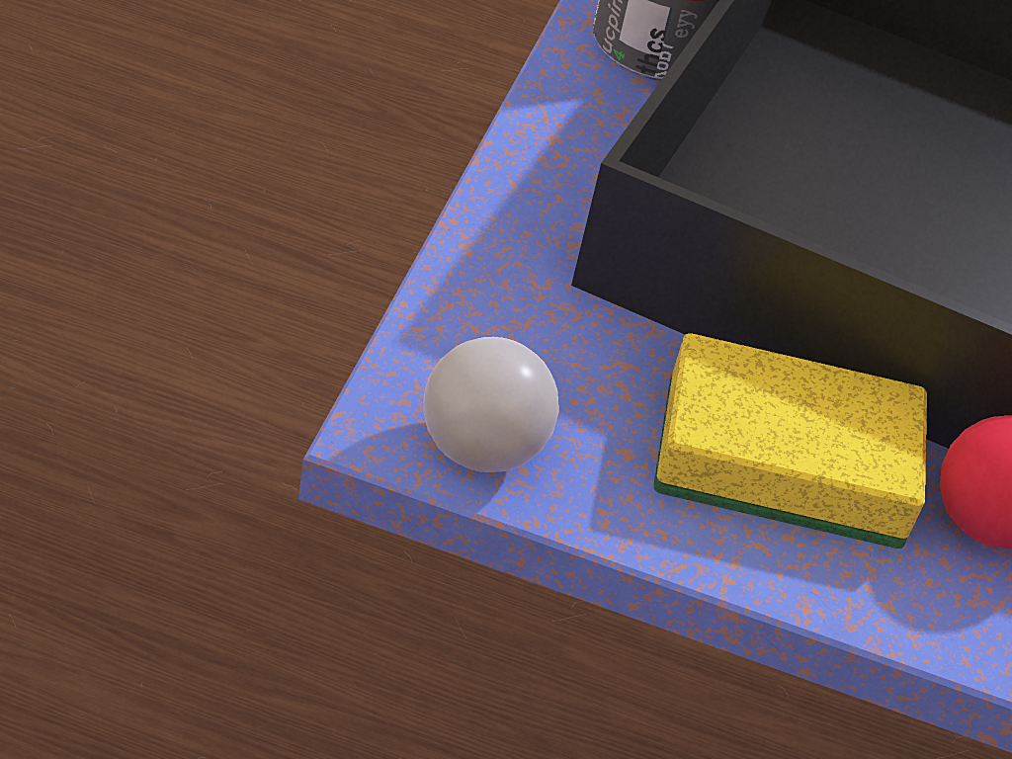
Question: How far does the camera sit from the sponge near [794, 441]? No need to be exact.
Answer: 815 mm

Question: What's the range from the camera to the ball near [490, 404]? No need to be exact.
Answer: 778 mm

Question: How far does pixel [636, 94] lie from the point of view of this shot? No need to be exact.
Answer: 1020 mm

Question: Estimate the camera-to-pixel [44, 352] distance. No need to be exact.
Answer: 1895 mm

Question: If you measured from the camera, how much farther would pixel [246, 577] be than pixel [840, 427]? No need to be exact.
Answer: 917 mm

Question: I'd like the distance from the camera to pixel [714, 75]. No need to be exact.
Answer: 998 mm

